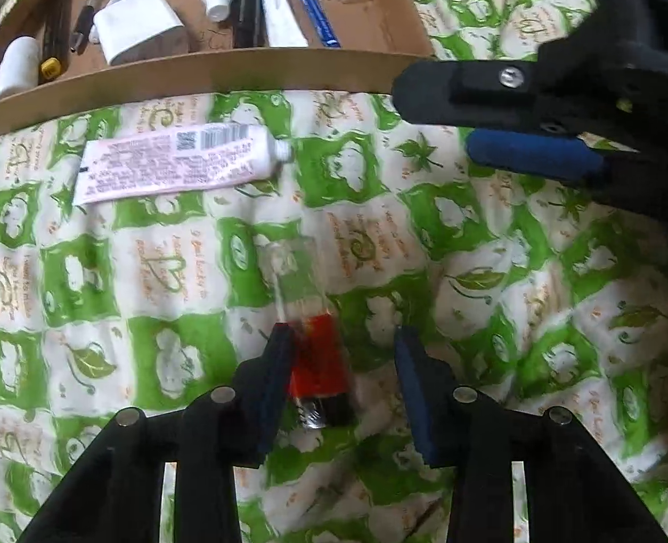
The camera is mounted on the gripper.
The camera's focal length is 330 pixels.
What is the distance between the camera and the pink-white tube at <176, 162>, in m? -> 0.128 m or so.
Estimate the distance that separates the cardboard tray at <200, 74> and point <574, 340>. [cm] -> approx 21.8 cm
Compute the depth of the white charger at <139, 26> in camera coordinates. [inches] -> Its depth is about 4.5 in.
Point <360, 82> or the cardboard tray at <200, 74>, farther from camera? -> Point <360, 82> is the more distant one.
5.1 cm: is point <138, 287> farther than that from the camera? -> yes
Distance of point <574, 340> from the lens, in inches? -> Approximately 4.8 in.
